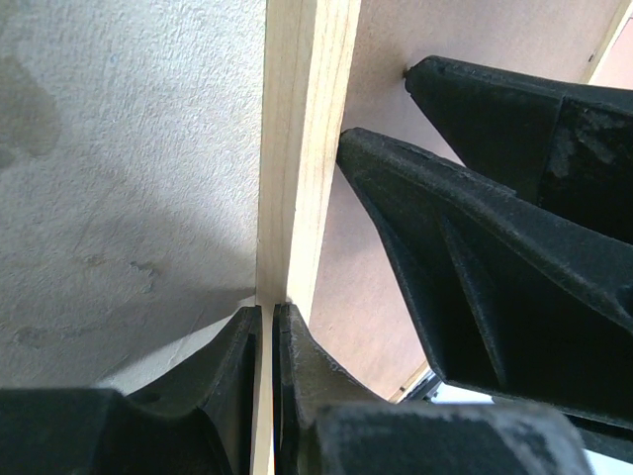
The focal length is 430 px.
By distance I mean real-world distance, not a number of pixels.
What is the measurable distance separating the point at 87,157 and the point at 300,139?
0.05m

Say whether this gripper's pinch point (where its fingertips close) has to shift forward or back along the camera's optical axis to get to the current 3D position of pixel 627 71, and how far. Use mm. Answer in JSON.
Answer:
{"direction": "forward", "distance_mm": 251}

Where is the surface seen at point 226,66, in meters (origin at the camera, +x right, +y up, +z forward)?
(-0.020, 0.038, 0.093)

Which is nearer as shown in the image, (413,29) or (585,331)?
(585,331)

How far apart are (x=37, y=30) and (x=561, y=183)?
0.442 ft

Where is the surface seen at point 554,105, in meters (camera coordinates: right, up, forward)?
(0.062, 0.035, 0.115)

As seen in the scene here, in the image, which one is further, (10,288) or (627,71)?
(627,71)

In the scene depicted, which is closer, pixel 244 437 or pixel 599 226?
pixel 244 437

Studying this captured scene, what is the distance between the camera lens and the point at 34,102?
0.07 m

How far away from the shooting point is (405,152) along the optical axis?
106 mm

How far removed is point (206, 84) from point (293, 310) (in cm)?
7.2

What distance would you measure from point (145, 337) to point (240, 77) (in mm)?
76

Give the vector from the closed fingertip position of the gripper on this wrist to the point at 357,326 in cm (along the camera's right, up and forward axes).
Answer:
(3.9, -2.2, 8.9)

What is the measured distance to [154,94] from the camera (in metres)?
0.08

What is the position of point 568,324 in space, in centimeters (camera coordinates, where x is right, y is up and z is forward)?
(5.8, -2.0, 10.1)

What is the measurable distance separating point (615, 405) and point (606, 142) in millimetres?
65

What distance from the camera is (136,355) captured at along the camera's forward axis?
0.12 m

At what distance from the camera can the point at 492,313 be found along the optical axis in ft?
0.36

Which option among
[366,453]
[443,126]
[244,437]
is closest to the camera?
[366,453]

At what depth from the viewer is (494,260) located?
104mm

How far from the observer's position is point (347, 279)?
19.6cm

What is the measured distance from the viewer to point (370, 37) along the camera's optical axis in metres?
0.12

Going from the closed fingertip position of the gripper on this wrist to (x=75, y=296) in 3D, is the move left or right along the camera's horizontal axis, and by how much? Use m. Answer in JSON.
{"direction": "left", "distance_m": 0.038}

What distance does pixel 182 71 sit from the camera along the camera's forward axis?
8.6cm

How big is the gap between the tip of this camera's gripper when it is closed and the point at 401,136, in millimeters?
83

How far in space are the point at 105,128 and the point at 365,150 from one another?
61 mm

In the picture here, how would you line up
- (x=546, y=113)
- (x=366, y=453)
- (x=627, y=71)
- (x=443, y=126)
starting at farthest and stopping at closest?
1. (x=627, y=71)
2. (x=443, y=126)
3. (x=546, y=113)
4. (x=366, y=453)
